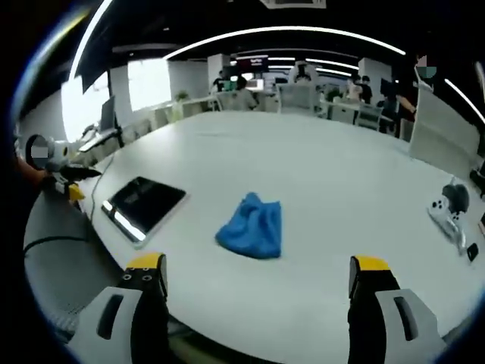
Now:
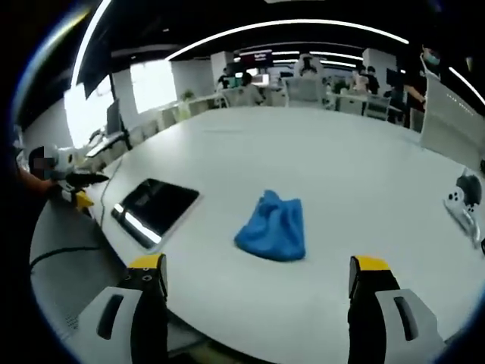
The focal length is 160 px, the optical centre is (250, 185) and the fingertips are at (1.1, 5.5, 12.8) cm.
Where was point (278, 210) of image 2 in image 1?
[256, 211]
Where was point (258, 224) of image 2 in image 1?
[238, 224]
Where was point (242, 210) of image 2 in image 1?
[224, 210]
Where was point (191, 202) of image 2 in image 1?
[177, 201]
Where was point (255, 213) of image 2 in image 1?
[236, 213]
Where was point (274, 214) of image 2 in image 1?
[253, 214]
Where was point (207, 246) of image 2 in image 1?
[190, 242]
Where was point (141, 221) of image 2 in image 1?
[129, 219]
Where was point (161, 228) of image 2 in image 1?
[148, 224]
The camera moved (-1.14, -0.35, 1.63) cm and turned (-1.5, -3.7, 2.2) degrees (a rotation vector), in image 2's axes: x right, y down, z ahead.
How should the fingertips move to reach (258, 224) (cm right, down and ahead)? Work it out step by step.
Same point in image 1: (238, 224)
Lens distortion: small
Corrected for the turn = (238, 224) rotated by (1.5, 3.7, -2.2) degrees = (250, 220)
Disparity in x = 250 - 258 = -8 px, too small to triangulate
Depth ≈ 22.5 cm
Right of the camera ≈ 1.1 cm
Down from the camera ≈ 5.7 cm
From the fingertips = (right, down, depth) - fingertips = (1.1, 5.7, 22.5) - (1.1, 5.5, 12.8) = (0.0, 0.2, 9.7) cm
Would closing now pinch that exact spot? no
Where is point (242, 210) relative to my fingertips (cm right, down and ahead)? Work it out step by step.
Same point in image 1: (224, 210)
Lens distortion: small
Corrected for the turn = (224, 210) rotated by (1.5, 3.7, -2.2) degrees = (235, 206)
Disparity in x = 235 - 242 = -7 px, too small to triangulate
Depth ≈ 26.9 cm
Right of the camera ≈ -1.5 cm
Down from the camera ≈ 4.3 cm
From the fingertips = (right, down, depth) - fingertips = (-1.5, 4.3, 26.9) - (1.1, 5.5, 12.8) = (-2.6, -1.2, 14.1) cm
Would closing now pinch that exact spot? no
